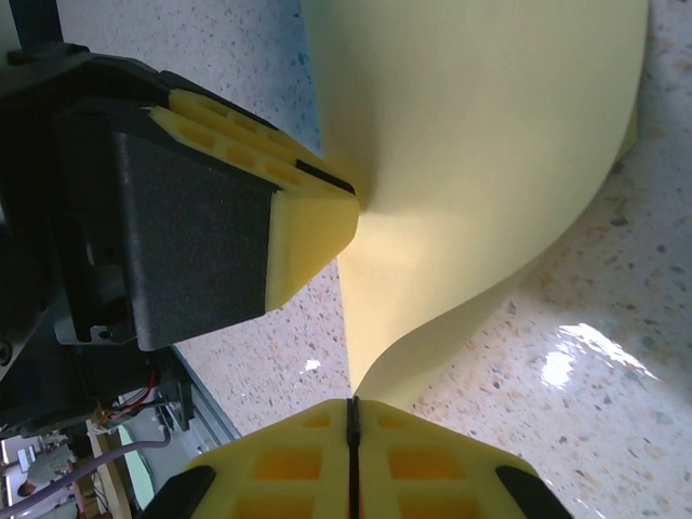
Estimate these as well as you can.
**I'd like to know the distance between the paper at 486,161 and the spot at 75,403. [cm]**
Approx. 42.3 cm

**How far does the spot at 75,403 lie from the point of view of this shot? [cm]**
Approx. 38.3 cm

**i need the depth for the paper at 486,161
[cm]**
Approx. 11.2 cm

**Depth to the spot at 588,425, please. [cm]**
Approx. 10.8 cm

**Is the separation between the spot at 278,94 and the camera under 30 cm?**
Yes

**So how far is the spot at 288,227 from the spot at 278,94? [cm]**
Approx. 10.4 cm

